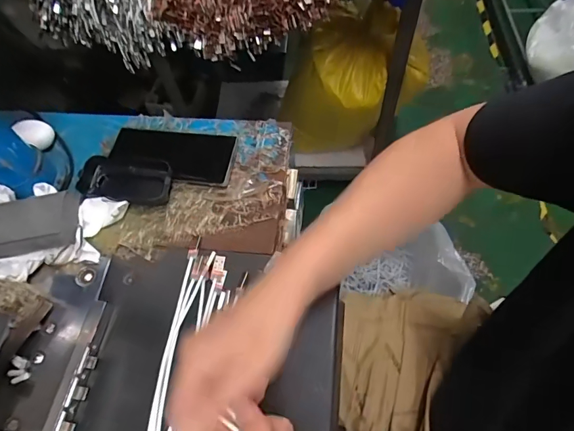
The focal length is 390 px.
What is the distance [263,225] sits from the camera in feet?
1.47

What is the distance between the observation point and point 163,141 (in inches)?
19.67

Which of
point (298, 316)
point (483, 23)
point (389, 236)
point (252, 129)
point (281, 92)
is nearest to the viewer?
point (298, 316)

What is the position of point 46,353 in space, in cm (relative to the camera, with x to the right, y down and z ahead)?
(-24.7, 14.2, 40.2)

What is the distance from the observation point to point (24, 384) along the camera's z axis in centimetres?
38.4

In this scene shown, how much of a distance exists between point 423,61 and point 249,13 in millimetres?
536

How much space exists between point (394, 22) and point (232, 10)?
411mm

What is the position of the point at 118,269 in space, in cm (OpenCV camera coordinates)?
(-18.8, 6.0, 43.6)

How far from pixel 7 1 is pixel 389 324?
4.845 ft

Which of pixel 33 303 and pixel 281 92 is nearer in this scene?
pixel 33 303

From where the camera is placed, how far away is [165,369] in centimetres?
37.3

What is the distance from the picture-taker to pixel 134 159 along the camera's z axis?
1.565 feet

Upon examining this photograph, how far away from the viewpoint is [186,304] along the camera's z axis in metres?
0.41

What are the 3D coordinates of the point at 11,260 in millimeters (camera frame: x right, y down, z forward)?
(-294, 48, 417)

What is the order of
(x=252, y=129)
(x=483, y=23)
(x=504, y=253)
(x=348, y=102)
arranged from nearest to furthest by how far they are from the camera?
(x=252, y=129) < (x=348, y=102) < (x=504, y=253) < (x=483, y=23)

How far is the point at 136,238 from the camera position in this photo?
446 mm

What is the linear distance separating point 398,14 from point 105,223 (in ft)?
2.43

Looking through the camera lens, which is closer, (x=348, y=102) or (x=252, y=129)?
(x=252, y=129)

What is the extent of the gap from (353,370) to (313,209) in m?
0.83

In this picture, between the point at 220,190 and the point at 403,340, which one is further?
the point at 403,340

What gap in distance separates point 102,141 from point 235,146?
17.9cm

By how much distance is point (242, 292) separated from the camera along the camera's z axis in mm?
404

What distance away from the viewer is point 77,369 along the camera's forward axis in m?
0.38
